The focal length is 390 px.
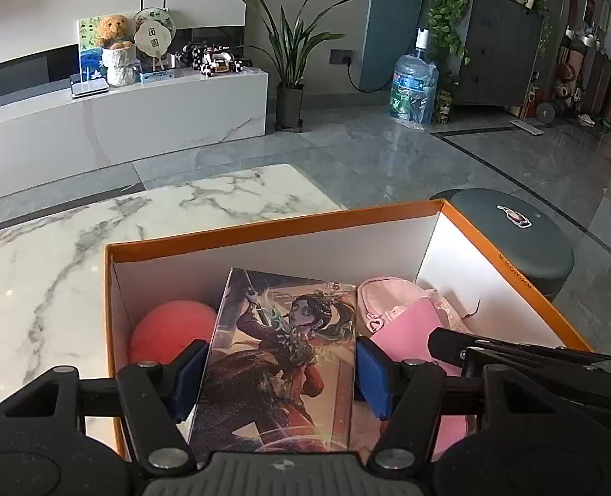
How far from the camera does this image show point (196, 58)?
4.924 ft

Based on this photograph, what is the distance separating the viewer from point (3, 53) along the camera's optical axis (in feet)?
3.369

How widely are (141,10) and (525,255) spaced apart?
5.285ft

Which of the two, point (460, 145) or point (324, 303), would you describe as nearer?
point (324, 303)

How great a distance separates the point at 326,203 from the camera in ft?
1.754

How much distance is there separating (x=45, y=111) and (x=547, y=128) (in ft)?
11.974

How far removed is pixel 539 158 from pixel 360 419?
2.535 metres

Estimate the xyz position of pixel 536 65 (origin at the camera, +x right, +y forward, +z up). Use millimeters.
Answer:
(2037, 2651, 1591)

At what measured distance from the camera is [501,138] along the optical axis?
7.437 ft

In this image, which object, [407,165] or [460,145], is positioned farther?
[460,145]

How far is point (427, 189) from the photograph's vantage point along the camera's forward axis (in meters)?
1.501

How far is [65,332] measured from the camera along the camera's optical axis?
0.307 meters

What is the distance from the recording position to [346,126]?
1.936 m

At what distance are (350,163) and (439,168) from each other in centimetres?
44.8

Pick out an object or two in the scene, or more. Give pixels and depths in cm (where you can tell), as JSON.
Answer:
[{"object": "illustrated card box", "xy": [281, 354], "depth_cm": 13.6}, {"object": "white TV bench", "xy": [75, 127], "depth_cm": 120.0}, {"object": "potted plant", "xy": [294, 60], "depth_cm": 161.6}, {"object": "orange-rimmed box", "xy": [261, 227], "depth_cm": 27.9}, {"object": "water bottle", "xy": [413, 85]}, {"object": "red ball", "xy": [170, 328], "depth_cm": 24.1}]

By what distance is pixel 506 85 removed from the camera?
248.7 centimetres

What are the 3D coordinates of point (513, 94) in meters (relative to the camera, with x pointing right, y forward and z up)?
(1.685, 2.610, 1.231)

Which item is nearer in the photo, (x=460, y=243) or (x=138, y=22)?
(x=460, y=243)
